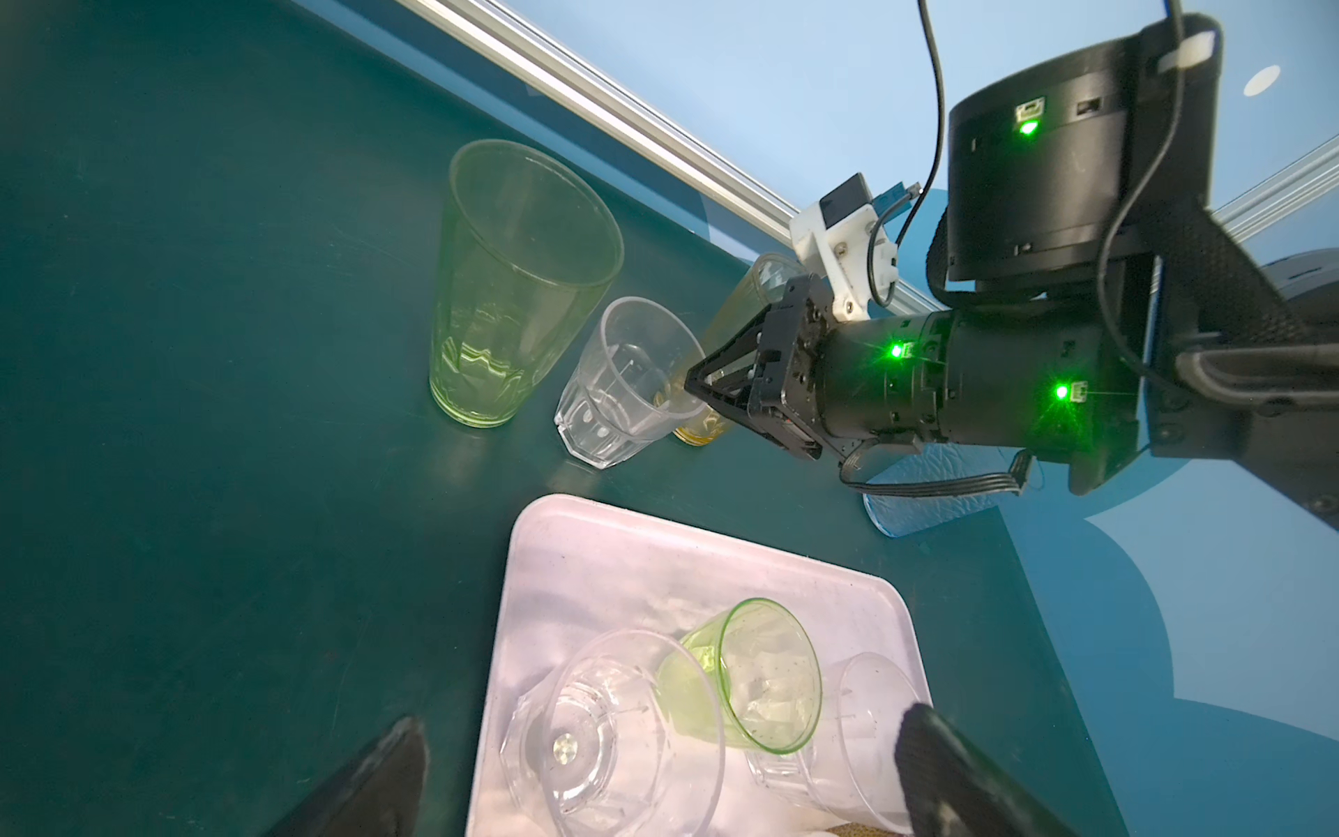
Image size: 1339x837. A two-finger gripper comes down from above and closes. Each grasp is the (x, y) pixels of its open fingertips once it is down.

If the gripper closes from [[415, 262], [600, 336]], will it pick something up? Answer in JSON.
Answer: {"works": true}

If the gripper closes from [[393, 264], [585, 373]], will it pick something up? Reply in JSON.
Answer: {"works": false, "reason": "slips"}

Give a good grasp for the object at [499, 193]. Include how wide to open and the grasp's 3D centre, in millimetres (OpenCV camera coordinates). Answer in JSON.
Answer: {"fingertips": [[432, 202], [609, 303]], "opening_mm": 90, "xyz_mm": [-66, -86, 230]}

